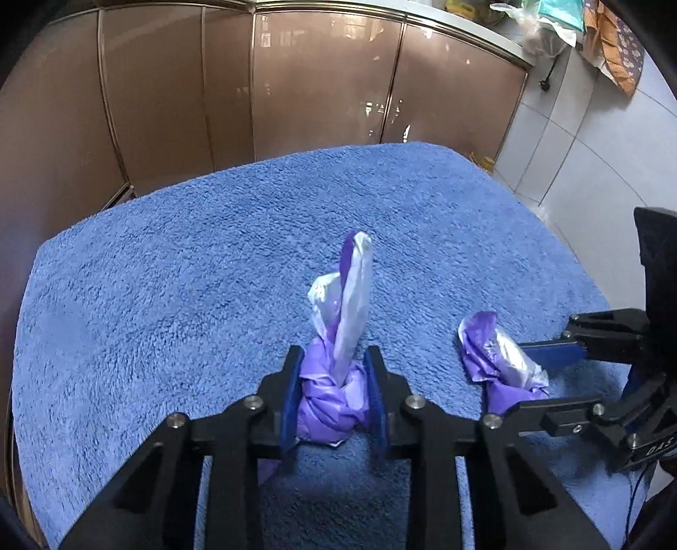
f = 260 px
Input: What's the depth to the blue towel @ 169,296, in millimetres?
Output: about 141 mm
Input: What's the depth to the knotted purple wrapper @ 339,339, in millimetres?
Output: about 107 mm
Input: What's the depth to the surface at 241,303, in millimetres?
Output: about 144 mm
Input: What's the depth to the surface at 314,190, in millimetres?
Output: about 216 mm
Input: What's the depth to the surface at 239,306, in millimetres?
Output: about 143 mm
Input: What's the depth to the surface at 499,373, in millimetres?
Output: about 113 mm
